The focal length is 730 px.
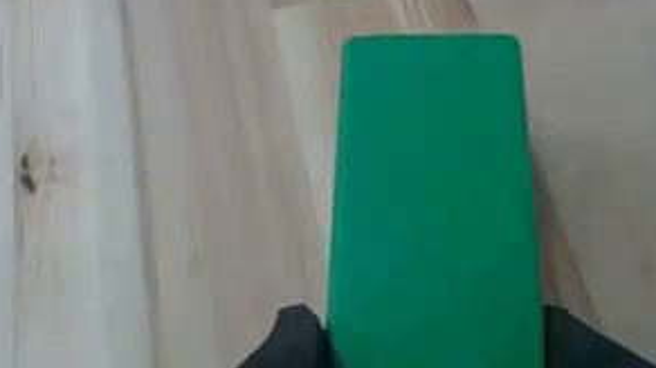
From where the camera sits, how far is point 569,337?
9.1cm

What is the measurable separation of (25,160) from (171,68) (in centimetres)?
3.7

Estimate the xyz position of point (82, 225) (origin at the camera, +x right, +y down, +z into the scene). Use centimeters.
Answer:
(-5.0, 0.9, 14.9)

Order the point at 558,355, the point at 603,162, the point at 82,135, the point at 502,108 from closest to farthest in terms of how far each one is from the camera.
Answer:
the point at 558,355 → the point at 502,108 → the point at 603,162 → the point at 82,135

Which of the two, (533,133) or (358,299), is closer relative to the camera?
(358,299)

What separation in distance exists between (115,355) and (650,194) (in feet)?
0.340

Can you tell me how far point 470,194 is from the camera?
4.14 inches

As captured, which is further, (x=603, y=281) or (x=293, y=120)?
(x=293, y=120)

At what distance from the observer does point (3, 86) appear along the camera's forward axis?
17.1cm

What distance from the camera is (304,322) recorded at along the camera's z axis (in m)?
0.100

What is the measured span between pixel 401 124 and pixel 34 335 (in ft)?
0.265

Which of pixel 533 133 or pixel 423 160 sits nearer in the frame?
pixel 423 160

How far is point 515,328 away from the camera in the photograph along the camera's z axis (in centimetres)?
9.4

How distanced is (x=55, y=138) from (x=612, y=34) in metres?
0.122

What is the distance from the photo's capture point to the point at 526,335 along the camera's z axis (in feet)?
0.308

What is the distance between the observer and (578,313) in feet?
0.407

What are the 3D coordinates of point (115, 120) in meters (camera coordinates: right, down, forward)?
(-0.046, -0.014, 0.161)

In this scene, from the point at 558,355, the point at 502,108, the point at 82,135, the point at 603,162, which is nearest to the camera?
the point at 558,355

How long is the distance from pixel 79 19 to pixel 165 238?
0.067 metres

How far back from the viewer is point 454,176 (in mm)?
107

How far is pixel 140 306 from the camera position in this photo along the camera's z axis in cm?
13.8

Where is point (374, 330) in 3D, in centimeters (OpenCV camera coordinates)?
(0.6, 2.0, 9.6)

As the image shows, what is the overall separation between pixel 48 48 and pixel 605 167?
128 millimetres
